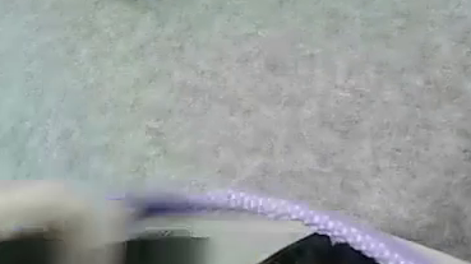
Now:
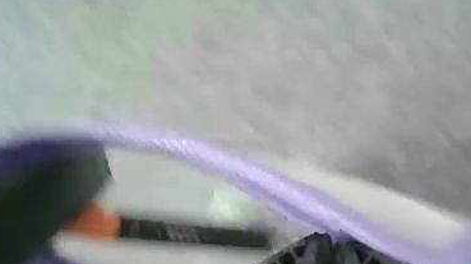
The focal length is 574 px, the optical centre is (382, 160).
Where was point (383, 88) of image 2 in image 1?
[456, 128]
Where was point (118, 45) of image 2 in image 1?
[183, 62]
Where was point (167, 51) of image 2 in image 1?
[232, 72]
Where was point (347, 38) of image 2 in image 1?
[420, 72]
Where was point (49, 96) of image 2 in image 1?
[110, 110]
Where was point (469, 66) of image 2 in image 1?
out of view
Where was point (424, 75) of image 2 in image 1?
out of view
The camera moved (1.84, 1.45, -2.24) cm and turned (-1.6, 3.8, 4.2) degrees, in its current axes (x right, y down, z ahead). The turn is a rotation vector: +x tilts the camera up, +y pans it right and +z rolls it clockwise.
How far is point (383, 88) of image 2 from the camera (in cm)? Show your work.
Same point in image 1: (456, 128)
Lens distortion: small
Without the rotation = (456, 128) rotated by (1.6, -3.8, -4.2) degrees = (415, 108)
Parallax in x = 415 − 383 = 32 px
Pixels from centre = 415 − 382 = 33 px
Depth = (focal length × move right − pixels from centre × move ahead) ÷ parallax = (574 × 1.84 − 33 × (-2.24)) ÷ 32 = (1056.16 − (-73.92)) ÷ 32 = 1130.08 ÷ 32 = 35.3 cm
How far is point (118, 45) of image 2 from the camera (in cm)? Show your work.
Same point in image 1: (183, 62)
Lens distortion: small
Without the rotation = (183, 62) rotated by (1.6, -3.8, -4.2) degrees = (131, 59)
Parallax in y = 59 − 45 = 14 px
Pixels from centre = 59 − 160 = -101 px
Depth = (focal length × move down − pixels from centre × move ahead) ÷ parallax = (574 × 1.45 − (-101) × (-2.24)) ÷ 14 = (832.3 − 226.24) ÷ 14 = 606.06 ÷ 14 = 43.3 cm
